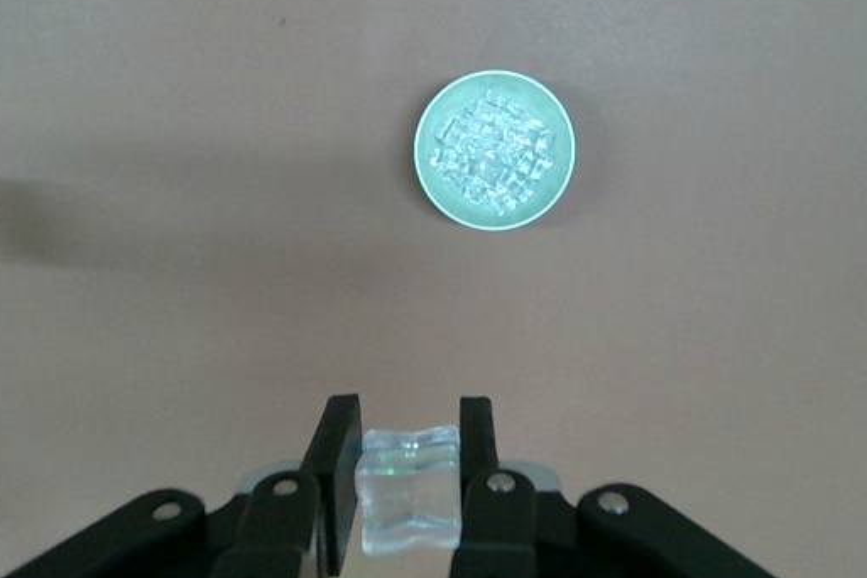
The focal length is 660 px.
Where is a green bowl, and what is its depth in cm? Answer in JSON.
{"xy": [430, 183], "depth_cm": 57.3}
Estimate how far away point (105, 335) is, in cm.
63.9
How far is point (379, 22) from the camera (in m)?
0.59
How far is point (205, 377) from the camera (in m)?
0.65
